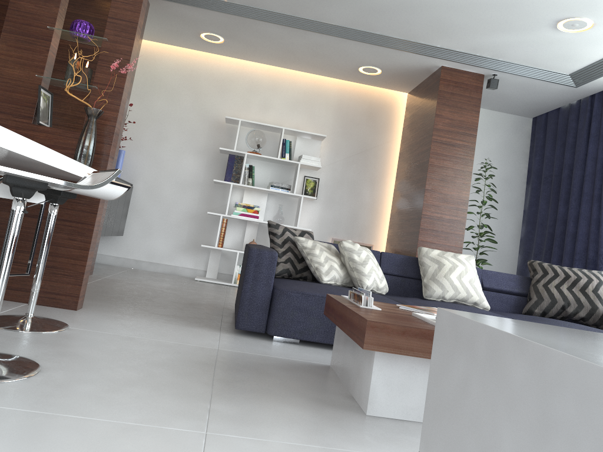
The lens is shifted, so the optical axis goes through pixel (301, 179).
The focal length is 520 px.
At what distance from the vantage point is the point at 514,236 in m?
6.24

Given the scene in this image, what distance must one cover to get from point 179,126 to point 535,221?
427cm

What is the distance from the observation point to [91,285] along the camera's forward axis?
12.8ft

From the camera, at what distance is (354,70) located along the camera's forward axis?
5.77m

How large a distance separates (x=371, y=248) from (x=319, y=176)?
41.1 inches

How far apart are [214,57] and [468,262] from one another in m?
3.79

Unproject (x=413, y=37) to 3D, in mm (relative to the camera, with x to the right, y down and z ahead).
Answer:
(1010, -1281, 4681)

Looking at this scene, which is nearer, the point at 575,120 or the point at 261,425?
the point at 261,425

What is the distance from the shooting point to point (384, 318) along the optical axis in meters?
1.93

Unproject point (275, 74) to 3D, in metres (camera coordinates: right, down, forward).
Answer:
(-0.31, -1.25, 6.20)

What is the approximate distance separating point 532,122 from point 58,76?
5.30 m

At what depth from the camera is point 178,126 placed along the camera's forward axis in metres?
5.98

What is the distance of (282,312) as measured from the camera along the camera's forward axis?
292 centimetres

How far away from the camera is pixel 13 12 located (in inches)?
118

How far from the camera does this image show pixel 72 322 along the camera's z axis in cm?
255

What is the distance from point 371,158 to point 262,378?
438cm

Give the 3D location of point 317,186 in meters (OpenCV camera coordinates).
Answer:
(0.19, 0.08, 6.09)

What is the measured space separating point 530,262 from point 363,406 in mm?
2796

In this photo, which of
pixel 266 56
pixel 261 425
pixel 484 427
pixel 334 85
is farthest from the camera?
pixel 334 85

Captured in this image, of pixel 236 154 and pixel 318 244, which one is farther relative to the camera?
pixel 236 154

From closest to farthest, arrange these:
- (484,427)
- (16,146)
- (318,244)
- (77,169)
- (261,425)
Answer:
(484,427) → (261,425) → (16,146) → (77,169) → (318,244)

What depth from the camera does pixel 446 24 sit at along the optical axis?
4.33m

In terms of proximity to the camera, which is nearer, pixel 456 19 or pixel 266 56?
pixel 456 19
